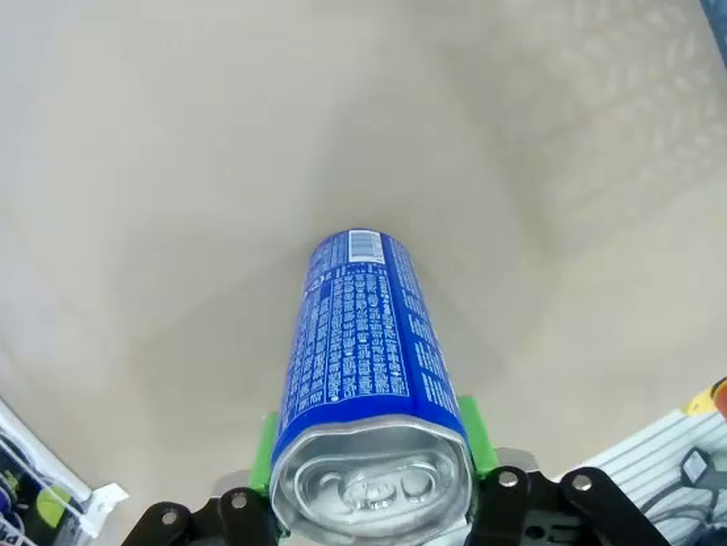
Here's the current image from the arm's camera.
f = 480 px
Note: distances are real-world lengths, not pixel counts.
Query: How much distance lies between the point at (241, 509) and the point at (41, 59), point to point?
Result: About 224 mm
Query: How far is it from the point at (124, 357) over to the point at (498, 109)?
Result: About 245 mm
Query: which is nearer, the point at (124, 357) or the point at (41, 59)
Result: The point at (41, 59)
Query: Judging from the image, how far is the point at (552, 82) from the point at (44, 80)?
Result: About 245 mm
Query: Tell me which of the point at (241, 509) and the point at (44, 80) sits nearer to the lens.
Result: The point at (241, 509)
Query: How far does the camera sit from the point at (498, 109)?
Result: About 200 mm
